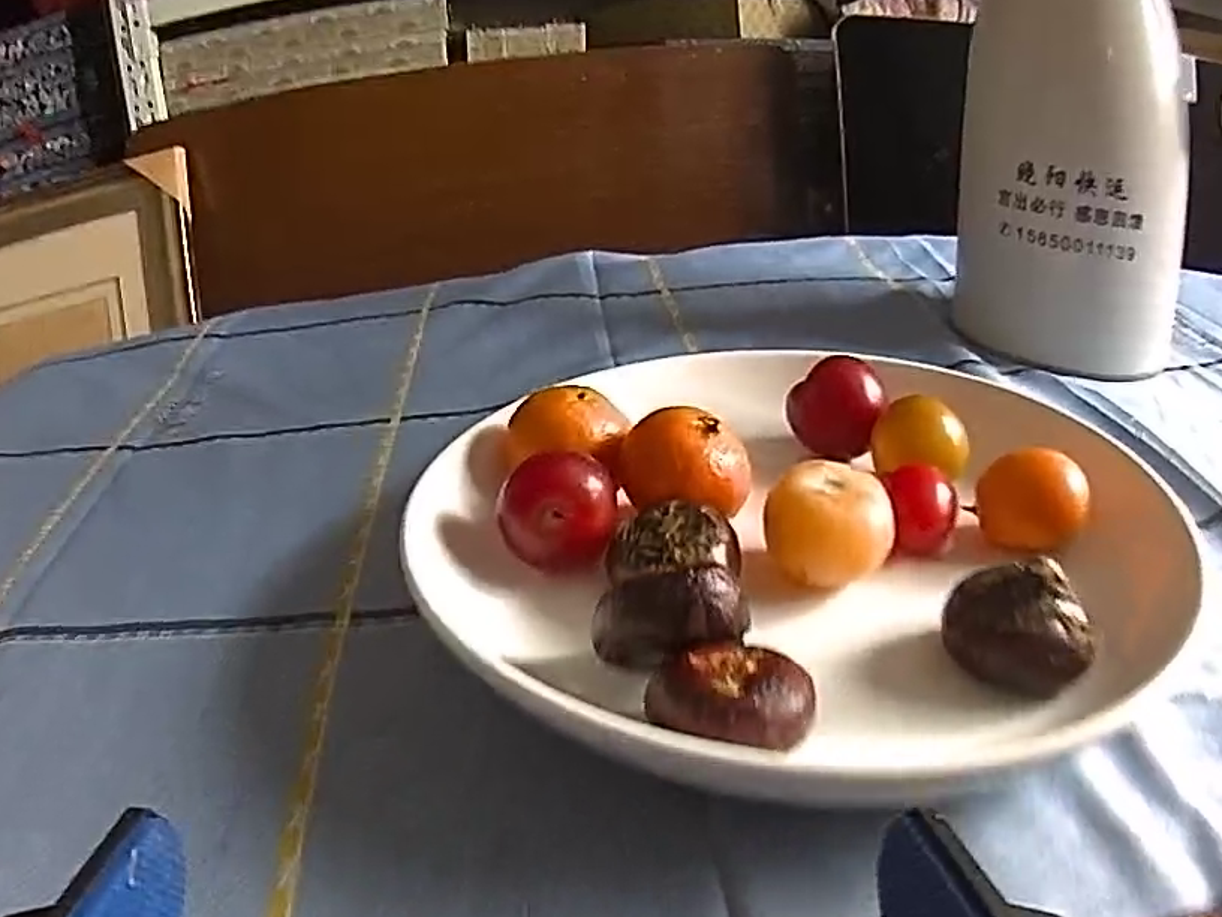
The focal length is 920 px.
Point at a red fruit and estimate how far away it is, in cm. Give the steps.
Pixel: (554, 514)
Edges: (496, 510), (616, 510)
Apparent size = 616 - 496 = 120 px
True size: about 3.7 cm
Distance from the camera = focal length * true size / apparent size = 920 * 3.7 / 120 = 28.4 cm
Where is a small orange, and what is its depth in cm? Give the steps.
Pixel: (679, 454)
Edges: (620, 453), (750, 464)
Apparent size = sqrt((750 - 620)^2 + (464 - 453)^2) = 130 px
True size: about 4.3 cm
Distance from the camera = focal length * true size / apparent size = 920 * 4.3 / 130 = 30.4 cm
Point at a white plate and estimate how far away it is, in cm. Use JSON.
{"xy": [912, 724], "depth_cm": 22.4}
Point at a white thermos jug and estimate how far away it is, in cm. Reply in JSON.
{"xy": [1078, 135], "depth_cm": 37.2}
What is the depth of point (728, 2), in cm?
107.0
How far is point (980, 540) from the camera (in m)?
0.295
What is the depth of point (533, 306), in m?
0.571
